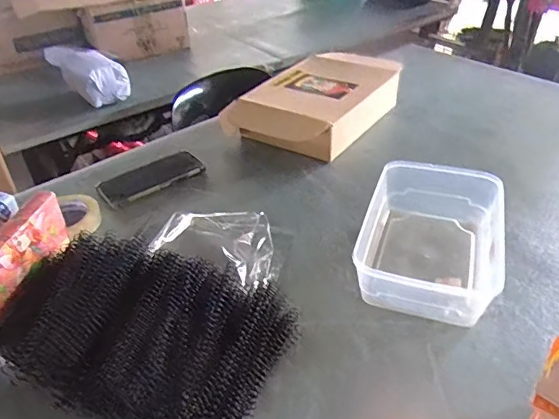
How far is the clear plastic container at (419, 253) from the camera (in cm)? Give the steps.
Opposite edges: (430, 163), (431, 320)
Real size ≈ 19.9 cm
Size in the image = √((431 − 430)² + (320 − 163)²) = 157 px
Focal length ≈ 470 px
Distance = focal length × real size ÷ size in the image = 470 × 19.9 ÷ 157 = 59.6 cm
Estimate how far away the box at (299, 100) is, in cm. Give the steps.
Opposite edges: (220, 125), (401, 64)
Real size ≈ 37.5 cm
Size in the image = √((401 − 220)² + (125 − 64)²) = 191 px
Distance = focal length × real size ÷ size in the image = 470 × 37.5 ÷ 191 = 92.3 cm
